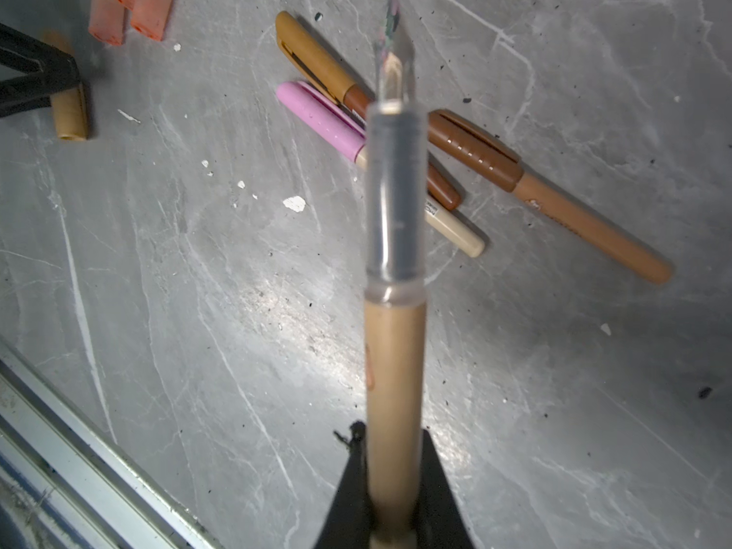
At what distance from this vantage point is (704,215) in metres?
0.14

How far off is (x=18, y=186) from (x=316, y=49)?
0.748 ft

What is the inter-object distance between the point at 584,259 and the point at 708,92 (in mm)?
92

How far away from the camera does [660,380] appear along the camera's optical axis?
15.1 centimetres

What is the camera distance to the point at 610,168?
0.15 metres

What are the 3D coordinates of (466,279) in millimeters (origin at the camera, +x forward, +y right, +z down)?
(171, 54, 2)

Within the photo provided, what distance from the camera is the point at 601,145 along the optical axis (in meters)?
0.15

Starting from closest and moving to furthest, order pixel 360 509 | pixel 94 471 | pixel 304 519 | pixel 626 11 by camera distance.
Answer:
pixel 360 509 → pixel 626 11 → pixel 304 519 → pixel 94 471

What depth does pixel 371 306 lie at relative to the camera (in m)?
0.06

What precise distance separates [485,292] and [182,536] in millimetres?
236

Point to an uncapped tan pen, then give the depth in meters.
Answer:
(395, 363), 0.062 meters

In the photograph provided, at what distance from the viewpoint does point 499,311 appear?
0.549 ft

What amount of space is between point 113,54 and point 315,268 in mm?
187

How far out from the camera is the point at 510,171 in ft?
0.50

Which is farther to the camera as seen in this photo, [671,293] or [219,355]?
[219,355]

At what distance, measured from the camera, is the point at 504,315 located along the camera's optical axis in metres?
0.17

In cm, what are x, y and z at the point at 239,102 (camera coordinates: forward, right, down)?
(19.7, -7.5, -9.7)

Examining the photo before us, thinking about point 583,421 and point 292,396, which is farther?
point 292,396
